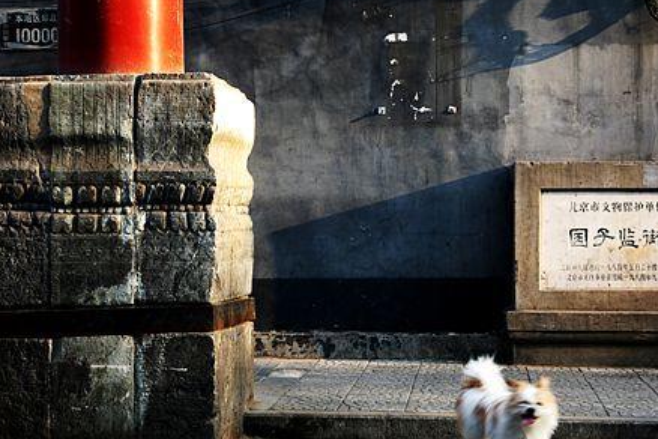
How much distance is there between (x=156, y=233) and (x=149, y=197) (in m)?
0.23

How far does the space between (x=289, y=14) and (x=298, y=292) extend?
2683 mm

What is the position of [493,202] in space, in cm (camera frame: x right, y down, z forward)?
(157, -16, 1224)

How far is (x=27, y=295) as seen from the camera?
8208 millimetres

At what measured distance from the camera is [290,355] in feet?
40.9

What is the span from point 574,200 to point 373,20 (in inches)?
102

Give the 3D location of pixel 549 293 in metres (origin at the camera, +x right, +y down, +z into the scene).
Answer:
(2.01, 0.68, 11.73)

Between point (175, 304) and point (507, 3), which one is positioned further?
point (507, 3)

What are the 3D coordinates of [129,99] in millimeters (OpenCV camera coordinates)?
(-1242, -747, 8132)

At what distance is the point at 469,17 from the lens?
1225 cm

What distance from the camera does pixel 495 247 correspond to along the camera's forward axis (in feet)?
40.2

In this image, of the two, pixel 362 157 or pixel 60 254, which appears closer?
pixel 60 254

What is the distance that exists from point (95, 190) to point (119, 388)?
1254 mm

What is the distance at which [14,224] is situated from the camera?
8.23 m

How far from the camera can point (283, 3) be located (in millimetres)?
12483

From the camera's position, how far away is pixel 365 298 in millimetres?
12392

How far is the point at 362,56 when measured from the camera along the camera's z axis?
1236 cm

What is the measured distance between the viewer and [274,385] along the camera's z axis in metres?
10.5

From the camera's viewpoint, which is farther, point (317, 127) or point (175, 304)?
point (317, 127)

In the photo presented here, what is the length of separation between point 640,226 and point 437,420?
12.5 ft

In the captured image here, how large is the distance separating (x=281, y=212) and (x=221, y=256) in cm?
417
